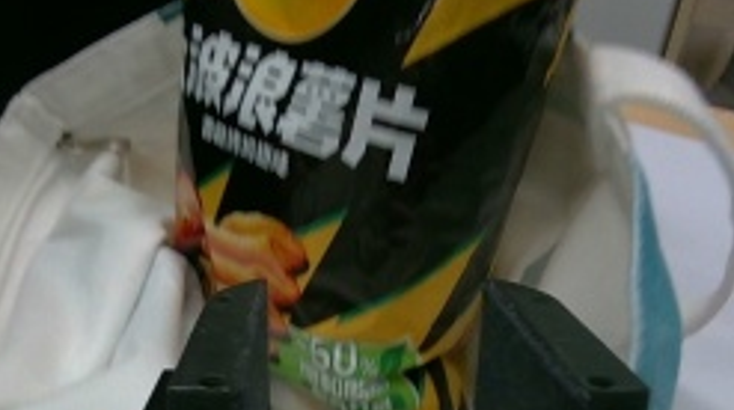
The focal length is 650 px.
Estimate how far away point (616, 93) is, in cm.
16.5
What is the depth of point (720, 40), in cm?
153.7
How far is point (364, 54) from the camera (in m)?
0.17
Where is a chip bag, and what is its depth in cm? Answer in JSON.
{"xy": [375, 43], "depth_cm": 16.9}
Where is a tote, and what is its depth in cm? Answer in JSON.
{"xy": [22, 313], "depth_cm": 25.2}
